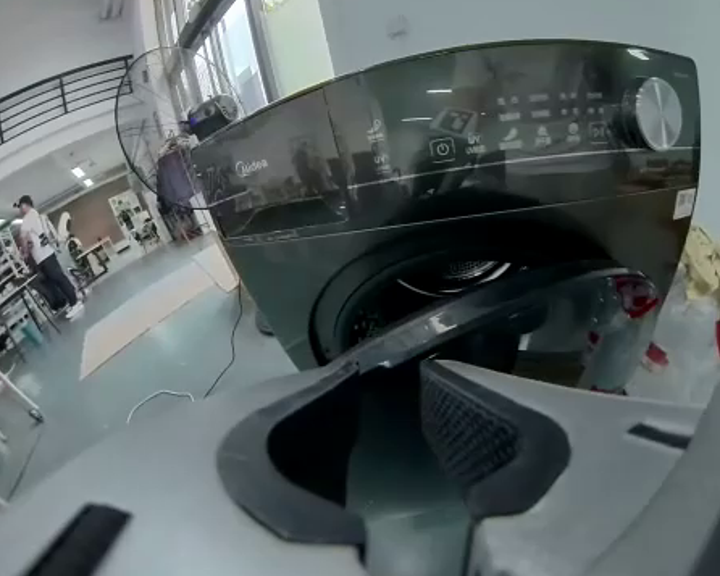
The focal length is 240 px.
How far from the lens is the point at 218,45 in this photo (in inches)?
60.86

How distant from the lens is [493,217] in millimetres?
187

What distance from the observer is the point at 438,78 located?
13.3 cm

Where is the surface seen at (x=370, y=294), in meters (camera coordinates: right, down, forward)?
(0.012, 0.008, 0.292)

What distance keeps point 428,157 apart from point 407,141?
0.022m

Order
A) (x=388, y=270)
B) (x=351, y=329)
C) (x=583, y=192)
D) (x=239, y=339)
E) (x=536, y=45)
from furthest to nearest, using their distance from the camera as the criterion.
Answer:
1. (x=239, y=339)
2. (x=351, y=329)
3. (x=388, y=270)
4. (x=583, y=192)
5. (x=536, y=45)

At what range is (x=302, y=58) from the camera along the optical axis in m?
1.250

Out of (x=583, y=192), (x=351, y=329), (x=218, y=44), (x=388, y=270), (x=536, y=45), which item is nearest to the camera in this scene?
(x=536, y=45)

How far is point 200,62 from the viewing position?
5.892 ft

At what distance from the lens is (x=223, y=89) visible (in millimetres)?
1850

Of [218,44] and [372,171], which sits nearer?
[372,171]

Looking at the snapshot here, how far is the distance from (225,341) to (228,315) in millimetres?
249

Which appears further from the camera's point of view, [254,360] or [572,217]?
[254,360]

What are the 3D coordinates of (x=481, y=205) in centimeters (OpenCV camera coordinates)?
(10.3, -6.8, 18.3)

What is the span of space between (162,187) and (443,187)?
3.921m

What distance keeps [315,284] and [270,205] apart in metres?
0.106

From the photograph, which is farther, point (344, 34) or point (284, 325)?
point (344, 34)

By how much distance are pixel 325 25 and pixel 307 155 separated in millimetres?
1229

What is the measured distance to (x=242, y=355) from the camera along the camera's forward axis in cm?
122.3

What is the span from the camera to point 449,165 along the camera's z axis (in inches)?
6.72

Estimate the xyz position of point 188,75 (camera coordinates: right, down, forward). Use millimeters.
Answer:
(-2277, -2526, 2049)

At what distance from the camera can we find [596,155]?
0.420 feet

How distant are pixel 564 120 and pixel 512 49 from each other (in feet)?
0.226
